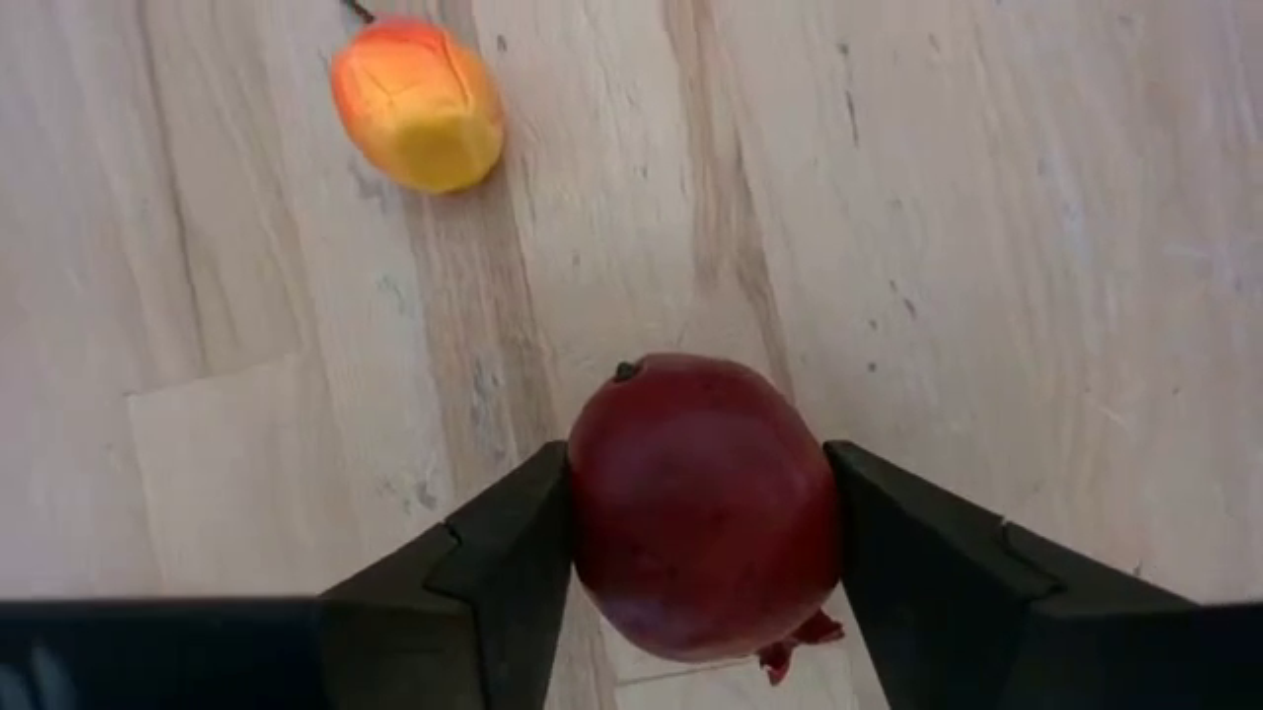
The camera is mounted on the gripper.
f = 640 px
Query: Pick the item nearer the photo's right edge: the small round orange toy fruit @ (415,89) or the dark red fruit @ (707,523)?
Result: The dark red fruit
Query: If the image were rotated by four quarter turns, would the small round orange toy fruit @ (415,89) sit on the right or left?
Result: Left
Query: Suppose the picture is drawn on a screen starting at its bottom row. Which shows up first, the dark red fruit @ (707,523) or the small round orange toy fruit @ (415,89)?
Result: The dark red fruit
